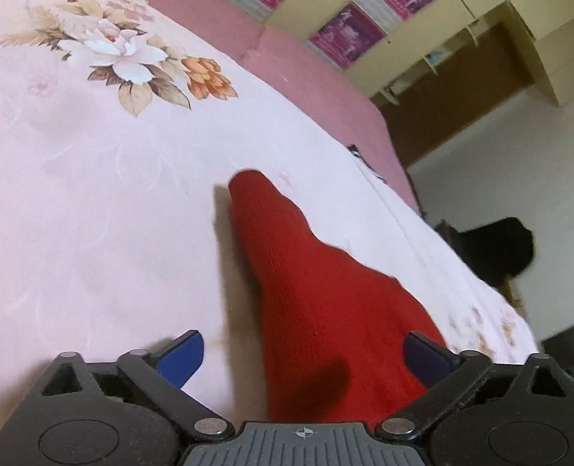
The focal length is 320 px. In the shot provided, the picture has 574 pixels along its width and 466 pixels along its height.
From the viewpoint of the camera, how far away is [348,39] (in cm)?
220.7

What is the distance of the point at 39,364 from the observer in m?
0.099

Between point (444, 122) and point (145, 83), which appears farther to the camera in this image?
point (444, 122)

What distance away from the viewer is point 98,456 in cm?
4.6

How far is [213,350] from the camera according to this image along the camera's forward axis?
0.166 metres

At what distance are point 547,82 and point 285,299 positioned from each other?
3.593m

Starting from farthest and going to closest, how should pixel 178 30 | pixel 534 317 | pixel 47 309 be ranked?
pixel 534 317 > pixel 178 30 > pixel 47 309

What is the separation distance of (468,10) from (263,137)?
2736 millimetres

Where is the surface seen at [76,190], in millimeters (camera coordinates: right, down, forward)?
(-121, -27, 154)

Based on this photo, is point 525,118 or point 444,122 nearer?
point 525,118

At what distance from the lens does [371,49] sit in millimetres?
2256

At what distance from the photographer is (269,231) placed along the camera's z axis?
0.212 meters

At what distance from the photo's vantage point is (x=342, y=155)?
1.444 feet

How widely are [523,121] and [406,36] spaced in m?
1.654

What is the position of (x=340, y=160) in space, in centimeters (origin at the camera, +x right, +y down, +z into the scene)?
(7.1, -9.9, 42.4)

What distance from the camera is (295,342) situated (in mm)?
168

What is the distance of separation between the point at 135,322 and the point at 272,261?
9.1cm

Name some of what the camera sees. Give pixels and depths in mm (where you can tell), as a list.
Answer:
- darker pink band (305, 74)
- pale pink floral bedspread (91, 219): 154 mm
- red knitted garment (322, 304)
